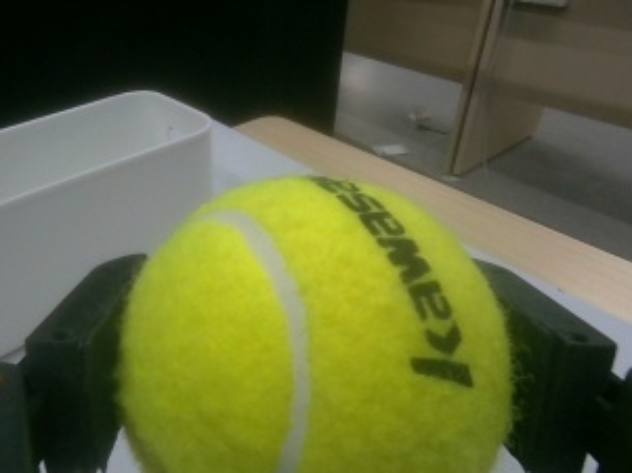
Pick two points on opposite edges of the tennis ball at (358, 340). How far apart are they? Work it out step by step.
Physical span ≈ 5.8 cm
Opposite edges: (122, 340), (507, 340)
Apparent span = 507 − 122 = 385 px
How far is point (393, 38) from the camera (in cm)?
172.4
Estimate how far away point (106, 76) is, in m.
1.133
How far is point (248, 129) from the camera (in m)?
0.565
